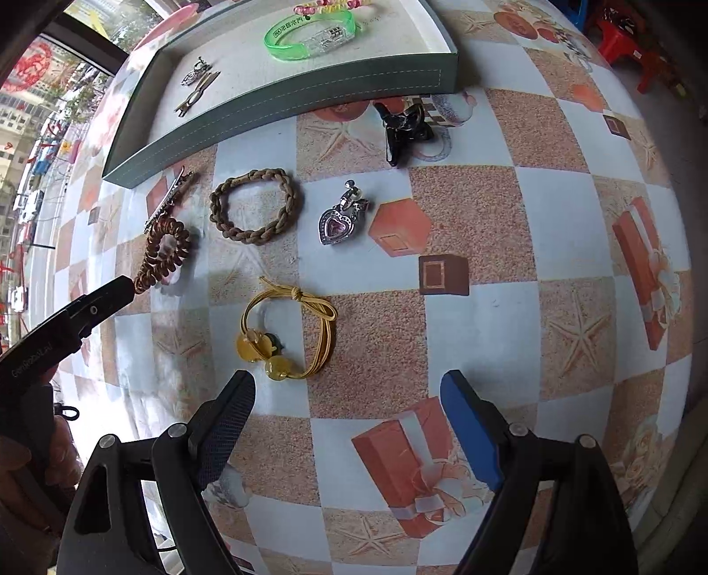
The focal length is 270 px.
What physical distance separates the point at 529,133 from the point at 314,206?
144 mm

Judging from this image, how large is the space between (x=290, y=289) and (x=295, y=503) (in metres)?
0.139

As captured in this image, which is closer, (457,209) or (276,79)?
(457,209)

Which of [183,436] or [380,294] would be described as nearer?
[183,436]

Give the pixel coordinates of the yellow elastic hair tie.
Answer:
[288,330]

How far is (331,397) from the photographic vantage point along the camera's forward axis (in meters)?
0.136

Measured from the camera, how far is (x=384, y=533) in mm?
121

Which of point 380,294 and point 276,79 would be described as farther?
point 276,79

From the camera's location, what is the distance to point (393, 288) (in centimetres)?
13.4

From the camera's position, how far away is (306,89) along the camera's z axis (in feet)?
0.424

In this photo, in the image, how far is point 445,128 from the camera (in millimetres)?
136

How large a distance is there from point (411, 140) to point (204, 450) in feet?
0.559

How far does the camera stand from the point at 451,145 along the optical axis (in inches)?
5.29

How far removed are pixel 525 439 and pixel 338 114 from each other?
0.622ft

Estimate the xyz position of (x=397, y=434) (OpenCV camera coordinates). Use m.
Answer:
(0.024, 0.077, 0.128)

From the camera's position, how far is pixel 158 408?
0.159 meters

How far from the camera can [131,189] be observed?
0.607 feet

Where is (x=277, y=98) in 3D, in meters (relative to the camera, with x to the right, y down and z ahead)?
(-0.045, -0.116, 0.133)
